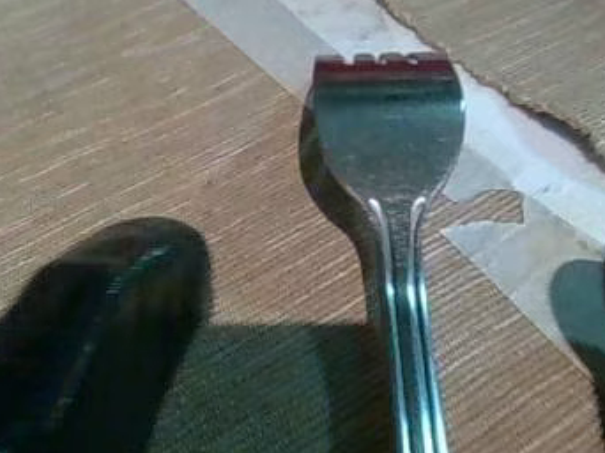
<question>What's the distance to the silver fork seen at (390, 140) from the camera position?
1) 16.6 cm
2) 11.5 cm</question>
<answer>2) 11.5 cm</answer>
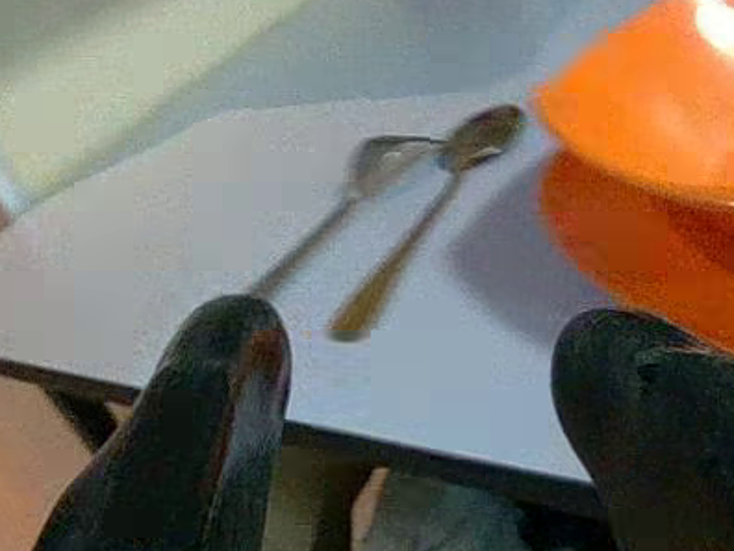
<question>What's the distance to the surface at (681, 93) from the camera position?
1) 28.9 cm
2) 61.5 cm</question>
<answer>1) 28.9 cm</answer>
